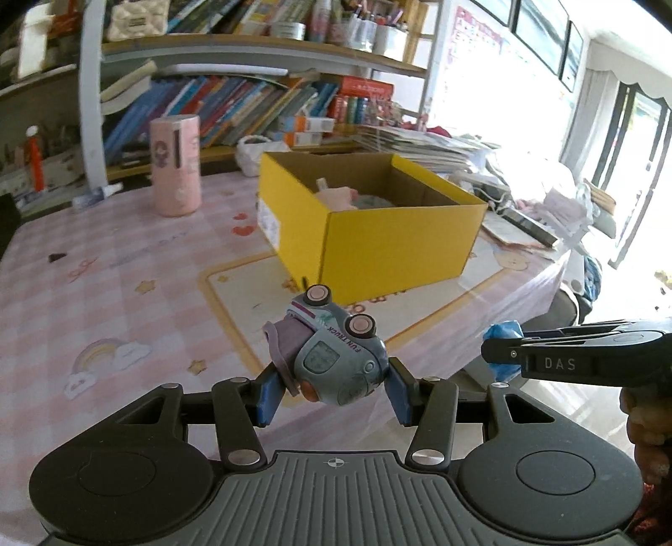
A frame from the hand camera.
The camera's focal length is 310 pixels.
the spot at pixel (450,230) camera depth (inches): 14
real distance the spot at pixel (161,450) to the spot at pixel (515,74) (inches): 92
the spot at pixel (515,74) camera distance (inches): 57
real distance the spot at pixel (232,318) to the spot at pixel (450,230) (inches): 11
the spot at pixel (278,75) distance from lens (inches): 26
